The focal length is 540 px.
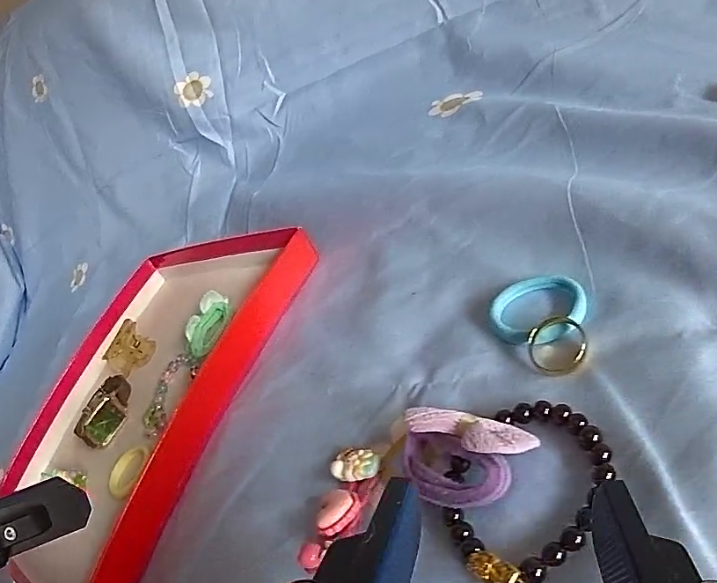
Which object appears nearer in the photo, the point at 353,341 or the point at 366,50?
the point at 353,341

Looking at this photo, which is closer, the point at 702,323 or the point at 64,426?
the point at 702,323

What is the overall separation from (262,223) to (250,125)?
17.3 centimetres

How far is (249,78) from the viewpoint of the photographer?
56.3cm

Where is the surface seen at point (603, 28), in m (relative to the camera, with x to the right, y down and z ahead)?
(0.179, -0.217, 0.365)

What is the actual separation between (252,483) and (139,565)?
3.22 inches

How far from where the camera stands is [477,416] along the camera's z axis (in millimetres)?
181

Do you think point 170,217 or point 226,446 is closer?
point 226,446

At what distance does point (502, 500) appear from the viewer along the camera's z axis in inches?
6.41

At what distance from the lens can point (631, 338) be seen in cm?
18.0

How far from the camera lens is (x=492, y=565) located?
0.469ft

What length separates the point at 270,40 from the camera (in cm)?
54.9

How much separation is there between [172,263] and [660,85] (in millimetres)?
410

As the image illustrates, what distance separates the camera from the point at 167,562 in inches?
9.12

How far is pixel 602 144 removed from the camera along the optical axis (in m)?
0.265

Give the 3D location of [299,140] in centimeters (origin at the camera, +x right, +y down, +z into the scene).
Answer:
(-6.4, -15.1, 53.3)

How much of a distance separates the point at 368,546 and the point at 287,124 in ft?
1.687

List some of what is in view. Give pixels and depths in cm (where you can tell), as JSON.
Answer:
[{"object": "gold charm", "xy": [493, 571], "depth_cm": 14.1}, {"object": "purple band", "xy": [463, 466]}, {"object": "blue tie", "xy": [529, 303]}, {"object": "dark bead bracelet", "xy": [551, 497]}]
